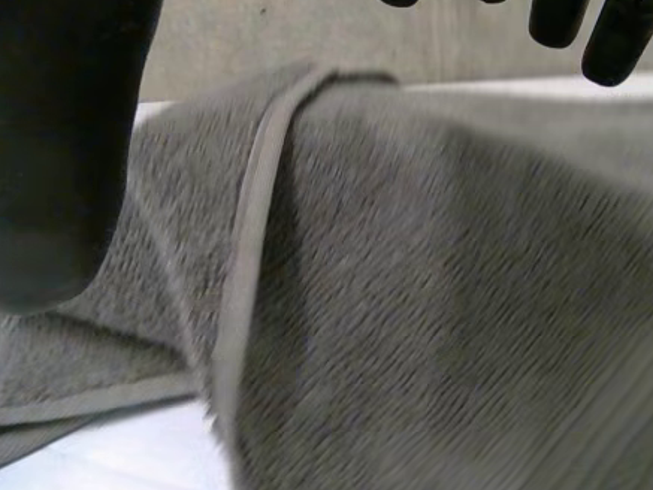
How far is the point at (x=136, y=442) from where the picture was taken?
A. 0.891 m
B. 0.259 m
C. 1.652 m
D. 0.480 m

B

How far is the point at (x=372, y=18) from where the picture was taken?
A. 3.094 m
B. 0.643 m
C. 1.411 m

B

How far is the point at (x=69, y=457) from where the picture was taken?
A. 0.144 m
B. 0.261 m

B

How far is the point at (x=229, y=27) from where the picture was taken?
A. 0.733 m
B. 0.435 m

A

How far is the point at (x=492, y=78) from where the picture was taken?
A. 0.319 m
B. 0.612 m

B

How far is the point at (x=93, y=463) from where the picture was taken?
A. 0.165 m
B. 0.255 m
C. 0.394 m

B

